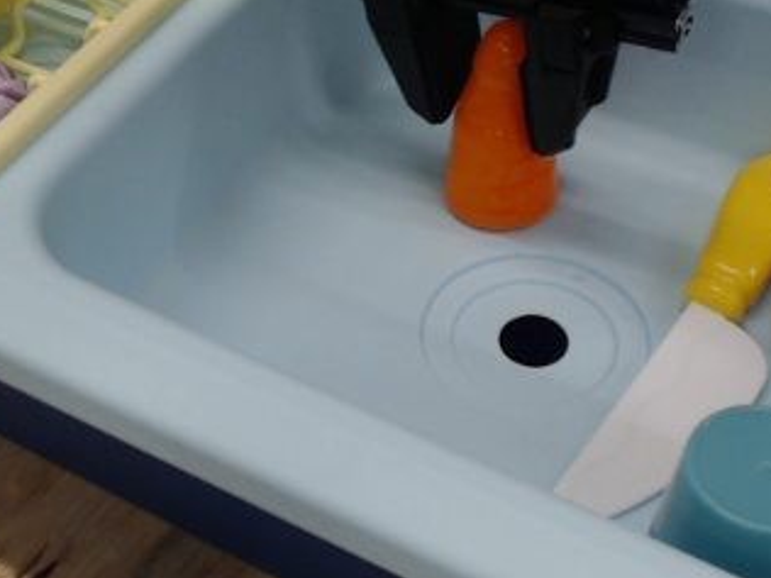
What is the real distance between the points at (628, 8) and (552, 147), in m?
0.05
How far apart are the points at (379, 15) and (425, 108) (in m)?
0.03
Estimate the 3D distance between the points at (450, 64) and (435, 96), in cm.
1.0
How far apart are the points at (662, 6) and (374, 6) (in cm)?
7.5
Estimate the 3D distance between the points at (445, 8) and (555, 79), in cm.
4.6
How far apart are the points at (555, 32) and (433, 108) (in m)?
0.06
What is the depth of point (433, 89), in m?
0.40
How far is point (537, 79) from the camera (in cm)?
36.6
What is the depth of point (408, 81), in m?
0.40
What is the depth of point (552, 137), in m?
0.38
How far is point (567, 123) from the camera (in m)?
0.37
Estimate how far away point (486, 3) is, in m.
0.37
